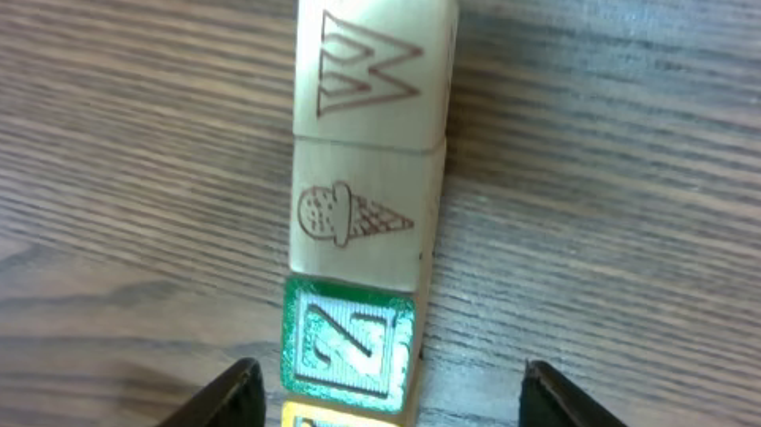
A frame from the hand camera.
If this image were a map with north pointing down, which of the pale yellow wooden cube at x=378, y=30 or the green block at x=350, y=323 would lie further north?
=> the green block
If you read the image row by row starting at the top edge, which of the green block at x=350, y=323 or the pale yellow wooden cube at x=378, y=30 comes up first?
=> the pale yellow wooden cube
